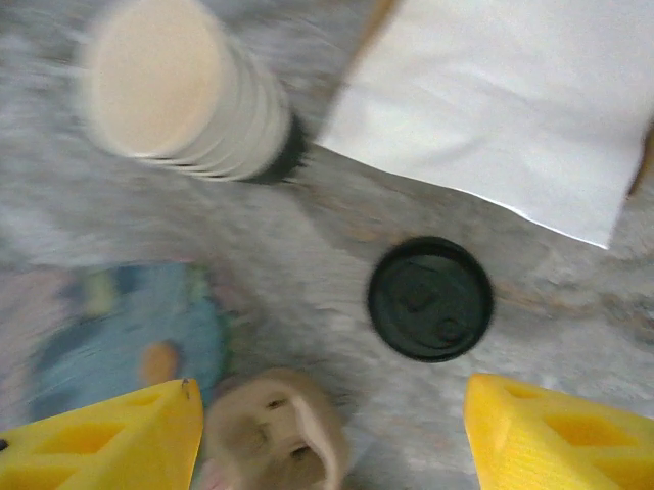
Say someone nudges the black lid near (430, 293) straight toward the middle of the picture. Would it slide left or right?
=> left
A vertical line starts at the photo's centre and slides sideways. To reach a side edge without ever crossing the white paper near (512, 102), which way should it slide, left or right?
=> left
